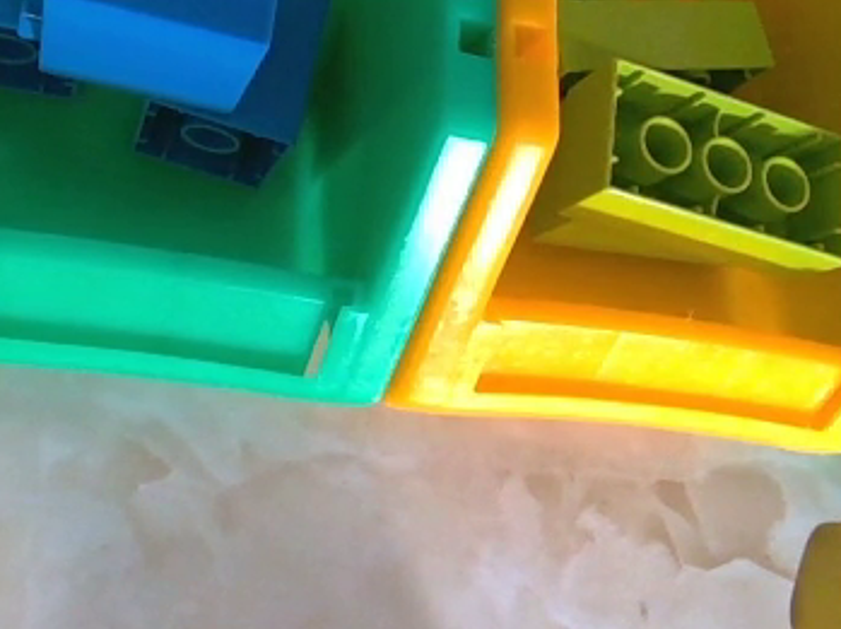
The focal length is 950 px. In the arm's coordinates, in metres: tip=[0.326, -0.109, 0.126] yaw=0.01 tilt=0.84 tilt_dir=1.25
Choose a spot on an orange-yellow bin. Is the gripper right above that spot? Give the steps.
Orange-yellow bin: pixel (647, 372)
Spot straight below the gripper: (132, 550)
Gap right in the image: about 0.098 m
Gap up in the image: about 0.036 m
Image right, in the arm's axes = (cos(yaw), sin(yaw)) = (cos(0.01), sin(0.01)) = (1.000, 0.010)
Image up, in the arm's axes = (-sin(yaw), cos(yaw)) = (-0.010, 1.000)
Move = gap right * image right + gap up * image up = 0.098 * (1.000, 0.010) + 0.036 * (-0.010, 1.000) = (0.098, 0.037) m
Goal = tip + move = (0.326, -0.109) + (0.098, 0.037) = (0.424, -0.072) m
Length of the move = sqrt(0.098^2 + 0.037^2) = 0.105 m
Lined up (within 0.02 m)? 0.105 >= 0.02, so no
